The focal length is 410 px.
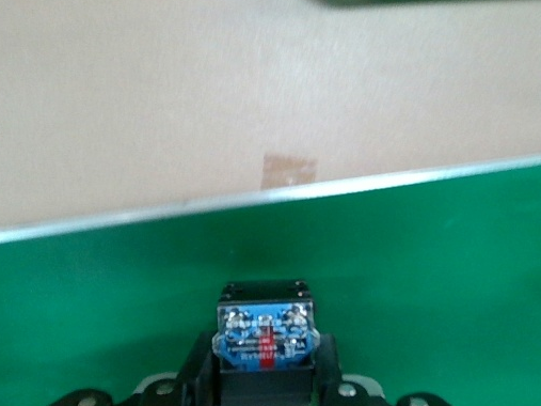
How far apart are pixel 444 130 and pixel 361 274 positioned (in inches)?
4.39

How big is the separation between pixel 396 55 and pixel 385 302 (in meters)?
0.135

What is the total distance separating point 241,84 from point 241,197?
61mm

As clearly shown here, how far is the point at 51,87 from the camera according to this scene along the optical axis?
0.226 m

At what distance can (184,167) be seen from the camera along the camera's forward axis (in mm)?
231

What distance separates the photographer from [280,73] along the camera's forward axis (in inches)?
8.78

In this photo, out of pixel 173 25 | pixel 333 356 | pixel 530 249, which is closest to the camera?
pixel 333 356

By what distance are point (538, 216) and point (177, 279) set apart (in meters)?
0.146

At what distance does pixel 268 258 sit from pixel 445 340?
0.267ft

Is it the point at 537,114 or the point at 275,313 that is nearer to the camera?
the point at 275,313

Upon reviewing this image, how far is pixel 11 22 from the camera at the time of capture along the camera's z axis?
8.73 inches

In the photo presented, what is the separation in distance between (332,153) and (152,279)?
4.66 inches

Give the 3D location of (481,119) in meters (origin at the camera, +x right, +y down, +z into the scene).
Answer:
(0.119, -0.047, 0.225)

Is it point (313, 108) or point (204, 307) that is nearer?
point (204, 307)

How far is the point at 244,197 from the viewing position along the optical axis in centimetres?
23.2

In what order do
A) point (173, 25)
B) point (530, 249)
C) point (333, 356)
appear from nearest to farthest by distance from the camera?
point (333, 356), point (530, 249), point (173, 25)

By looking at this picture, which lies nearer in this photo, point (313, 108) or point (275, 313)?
point (275, 313)

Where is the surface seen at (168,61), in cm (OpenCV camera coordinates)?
(-5.4, -7.5, 22.3)

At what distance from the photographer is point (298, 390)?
0.448 ft

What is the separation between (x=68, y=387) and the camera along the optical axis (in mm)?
170

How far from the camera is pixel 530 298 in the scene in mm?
164

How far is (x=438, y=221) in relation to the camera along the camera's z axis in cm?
16.0

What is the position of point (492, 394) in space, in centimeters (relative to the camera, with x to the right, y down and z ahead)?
(9.5, 8.2, 17.0)
